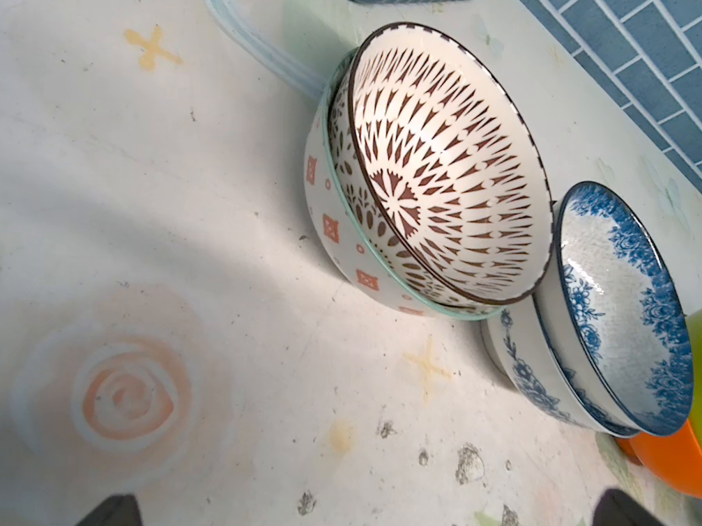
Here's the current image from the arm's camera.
What's the spatial distance between the grey-green bowl near x=330, y=213 and the lattice bowl near x=440, y=171? Answer: 3.7 in
Does the gap between the lens and the grey-green bowl near x=330, y=213 exceed 9.8 in? Reply YES or NO. Answer: NO
The blue bowl near x=615, y=308 is less than 7 in from camera, true? Reply YES or NO. Answer: NO
Estimate how far from the lens the lattice bowl near x=440, y=171 is. Answer: 9.5 in
What is the depth value of the point at x=632, y=24? Answer: 21.7 in
